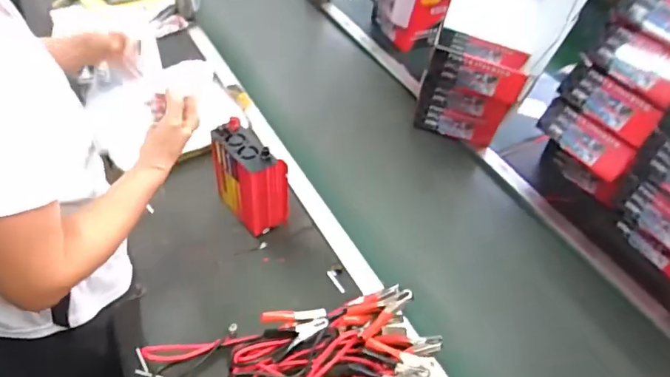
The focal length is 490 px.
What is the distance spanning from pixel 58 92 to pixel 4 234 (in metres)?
0.220

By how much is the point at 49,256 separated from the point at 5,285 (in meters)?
0.055

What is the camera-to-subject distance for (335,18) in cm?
160.3

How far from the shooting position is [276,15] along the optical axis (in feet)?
6.076

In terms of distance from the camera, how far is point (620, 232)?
3.447 feet

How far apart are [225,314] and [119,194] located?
0.316 metres

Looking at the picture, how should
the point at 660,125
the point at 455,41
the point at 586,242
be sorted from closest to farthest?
1. the point at 660,125
2. the point at 586,242
3. the point at 455,41

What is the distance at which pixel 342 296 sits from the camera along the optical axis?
875 mm

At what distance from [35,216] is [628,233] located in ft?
3.533

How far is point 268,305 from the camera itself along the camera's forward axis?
86.0cm

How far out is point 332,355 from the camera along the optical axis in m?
0.719

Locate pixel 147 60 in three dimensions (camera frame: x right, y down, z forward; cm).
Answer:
(-46.5, -31.7, 122.1)

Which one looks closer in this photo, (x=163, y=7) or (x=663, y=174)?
(x=663, y=174)

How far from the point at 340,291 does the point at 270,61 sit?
96.1 centimetres

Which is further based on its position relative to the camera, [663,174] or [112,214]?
[663,174]

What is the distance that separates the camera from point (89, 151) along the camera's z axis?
670mm

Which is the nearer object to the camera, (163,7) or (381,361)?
(381,361)

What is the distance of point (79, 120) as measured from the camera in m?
0.650

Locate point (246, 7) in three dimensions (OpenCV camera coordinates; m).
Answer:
(-0.340, -0.695, 1.891)

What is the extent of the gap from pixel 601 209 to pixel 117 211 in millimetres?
969

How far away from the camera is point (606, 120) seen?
3.170 feet

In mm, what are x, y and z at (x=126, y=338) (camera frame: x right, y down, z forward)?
(-337, 244, 796)

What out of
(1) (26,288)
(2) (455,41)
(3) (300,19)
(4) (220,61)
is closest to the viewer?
(1) (26,288)
